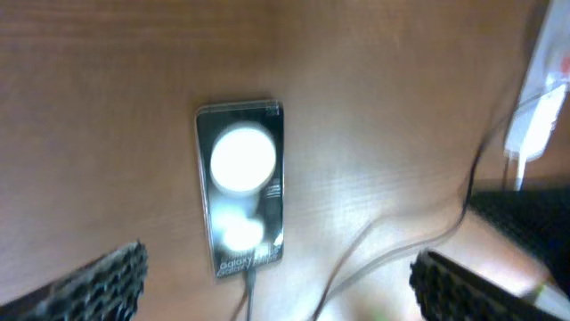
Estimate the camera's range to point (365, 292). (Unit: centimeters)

39.4 centimeters, roughly.

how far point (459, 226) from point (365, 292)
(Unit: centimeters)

Around 18.1 centimeters.

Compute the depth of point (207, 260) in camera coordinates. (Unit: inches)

That's 10.5 inches.

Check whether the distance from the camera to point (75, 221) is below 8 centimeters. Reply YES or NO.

NO.

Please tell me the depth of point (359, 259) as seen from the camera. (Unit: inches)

That's 14.3 inches.

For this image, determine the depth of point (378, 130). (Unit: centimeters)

Close to 29.8 centimeters.

